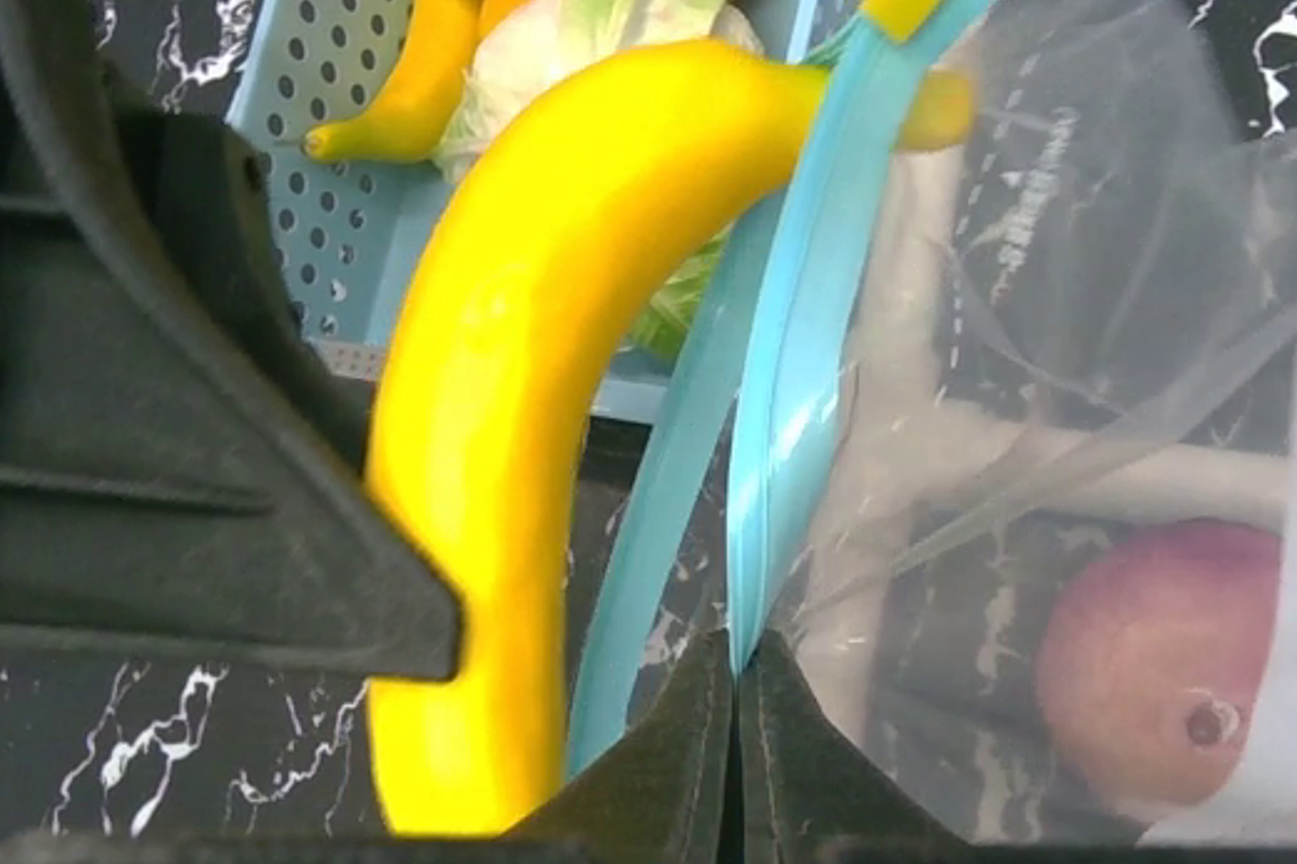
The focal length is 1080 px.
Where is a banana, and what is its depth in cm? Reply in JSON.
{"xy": [650, 148], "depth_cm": 16.8}
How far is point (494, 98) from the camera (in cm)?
34.5
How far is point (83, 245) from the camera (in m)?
0.155
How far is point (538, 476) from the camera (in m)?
0.169
